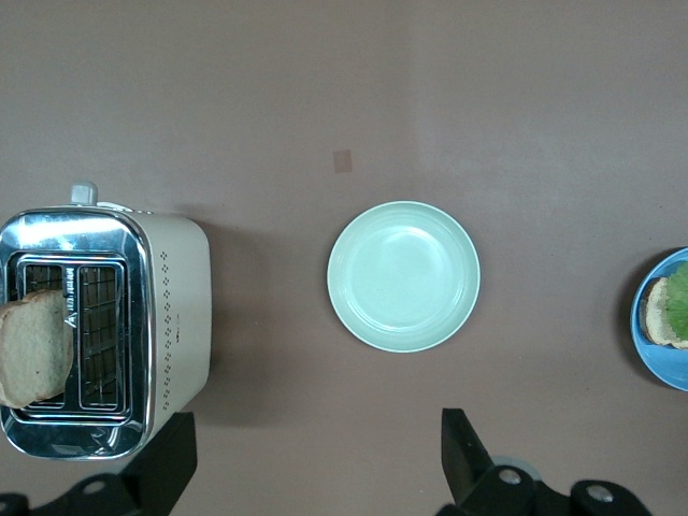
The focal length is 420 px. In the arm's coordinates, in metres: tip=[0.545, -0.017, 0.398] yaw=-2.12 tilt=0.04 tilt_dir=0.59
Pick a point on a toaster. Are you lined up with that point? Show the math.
Toaster: at (130, 269)
Going straight down, the gripper lands at: (350, 288)
Gap right in the image ≈ -0.200 m
Gap up in the image ≈ 0.044 m
Image right, in the arm's axes = (cos(yaw), sin(yaw)) = (cos(-2.12), sin(-2.12)) = (-0.522, -0.853)
Image up, in the arm's axes = (-sin(yaw), cos(yaw)) = (0.853, -0.522)
Move = gap right * image right + gap up * image up = -0.200 * (-0.522, -0.853) + 0.044 * (0.853, -0.522) = (0.142, 0.148) m
Target = tip + move = (0.545, -0.017) + (0.142, 0.148) = (0.687, 0.131) m
Distance to move = sqrt(0.142^2 + 0.148^2) = 0.205 m
Lined up (within 0.02 m)? 0.205 >= 0.02, so no
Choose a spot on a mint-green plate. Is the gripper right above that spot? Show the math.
Mint-green plate: at (404, 268)
Going straight down, the gripper lands at: (350, 288)
Gap right in the image ≈ 0.073 m
Gap up in the image ≈ 0.025 m
Image right, in the arm's axes = (cos(yaw), sin(yaw)) = (cos(-2.12), sin(-2.12)) = (-0.522, -0.853)
Image up, in the arm's axes = (-sin(yaw), cos(yaw)) = (0.853, -0.522)
Move = gap right * image right + gap up * image up = 0.073 * (-0.522, -0.853) + 0.025 * (0.853, -0.522) = (-0.017, -0.075) m
Target = tip + move = (0.545, -0.017) + (-0.017, -0.075) = (0.528, -0.092) m
Distance to move = sqrt((-0.017)^2 + (-0.075)^2) = 0.077 m
Lined up (within 0.02 m)? 0.077 >= 0.02, so no
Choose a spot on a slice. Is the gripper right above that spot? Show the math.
Slice: at (37, 354)
Going straight down, the gripper lands at: (350, 288)
Gap right in the image ≈ -0.289 m
Gap up in the image ≈ -0.032 m
Image right, in the arm's axes = (cos(yaw), sin(yaw)) = (cos(-2.12), sin(-2.12)) = (-0.522, -0.853)
Image up, in the arm's axes = (-sin(yaw), cos(yaw)) = (0.853, -0.522)
Move = gap right * image right + gap up * image up = -0.289 * (-0.522, -0.853) + (-0.032) * (0.853, -0.522) = (0.124, 0.263) m
Target = tip + move = (0.545, -0.017) + (0.124, 0.263) = (0.669, 0.246) m
Distance to move = sqrt(0.124^2 + 0.263^2) = 0.291 m
Lined up (within 0.02 m)? 0.291 >= 0.02, so no
